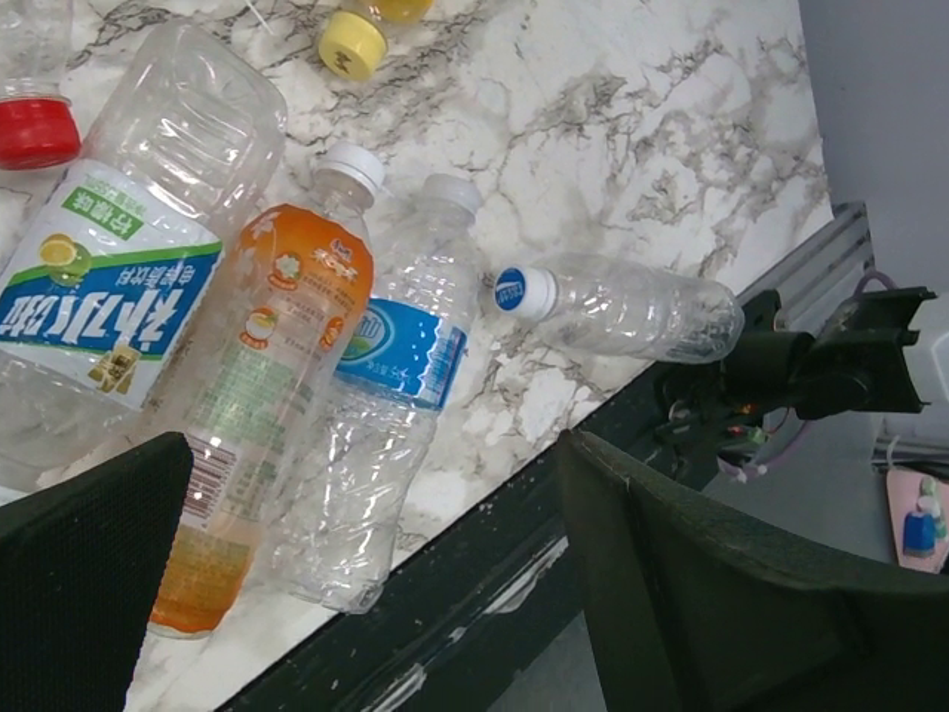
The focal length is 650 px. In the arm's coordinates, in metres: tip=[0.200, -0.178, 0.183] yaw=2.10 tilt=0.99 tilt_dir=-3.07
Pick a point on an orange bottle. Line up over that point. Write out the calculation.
Orange bottle: at (292, 285)
Spot straight below the gripper: (206, 404)
Gap right in the image ~ 0.034 m
Gap up in the image ~ 0.047 m
Image right, in the arm's axes = (cos(yaw), sin(yaw)) = (cos(2.10), sin(2.10)) = (-0.505, 0.863)
Image up, in the arm's axes = (-sin(yaw), cos(yaw)) = (-0.863, -0.505)
Move = gap right * image right + gap up * image up = 0.034 * (-0.505, 0.863) + 0.047 * (-0.863, -0.505) = (-0.058, 0.006) m
New position = tip + move = (0.200, -0.178) + (-0.058, 0.006) = (0.142, -0.172) m
Length of the move = sqrt((-0.058)**2 + 0.006**2) = 0.058 m
Lined up before the move (within 0.02 m)? 0.058 >= 0.02, so no
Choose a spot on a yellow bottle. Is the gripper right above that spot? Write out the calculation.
Yellow bottle: at (350, 48)
Spot straight below the gripper: (206, 404)
Gap right in the image ~ 0.076 m
Gap up in the image ~ 0.164 m
Image right, in the arm's axes = (cos(yaw), sin(yaw)) = (cos(2.10), sin(2.10)) = (-0.505, 0.863)
Image up, in the arm's axes = (-sin(yaw), cos(yaw)) = (-0.863, -0.505)
Move = gap right * image right + gap up * image up = 0.076 * (-0.505, 0.863) + 0.164 * (-0.863, -0.505) = (-0.180, -0.017) m
New position = tip + move = (0.200, -0.178) + (-0.180, -0.017) = (0.020, -0.195) m
Length of the move = sqrt((-0.180)**2 + (-0.017)**2) = 0.181 m
Lined up (within 0.02 m)? 0.181 >= 0.02, so no
